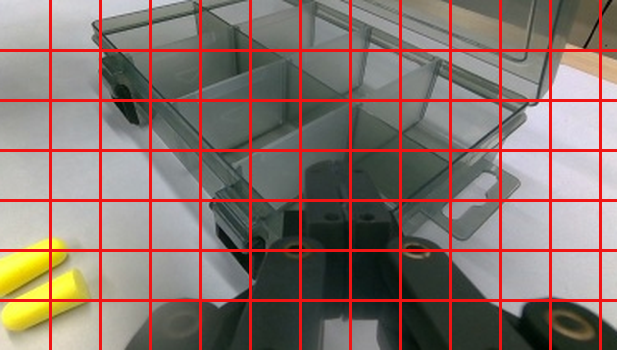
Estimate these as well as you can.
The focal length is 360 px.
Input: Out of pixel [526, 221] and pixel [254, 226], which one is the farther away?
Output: Pixel [526, 221] sits farther back.
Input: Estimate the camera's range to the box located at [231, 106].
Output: It's roughly 17.1 cm from the lens.
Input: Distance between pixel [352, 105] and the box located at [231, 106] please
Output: approx 5.8 cm
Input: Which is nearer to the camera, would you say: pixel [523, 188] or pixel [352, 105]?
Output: Pixel [352, 105] is closest.
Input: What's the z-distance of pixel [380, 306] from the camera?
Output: Close to 7.7 cm.
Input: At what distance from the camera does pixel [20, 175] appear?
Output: Around 17.1 cm.
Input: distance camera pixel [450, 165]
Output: Close to 13.0 cm.
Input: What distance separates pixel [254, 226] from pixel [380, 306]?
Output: 5.2 cm or so.
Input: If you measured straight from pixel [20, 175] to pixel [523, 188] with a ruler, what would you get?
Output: roughly 24.7 cm
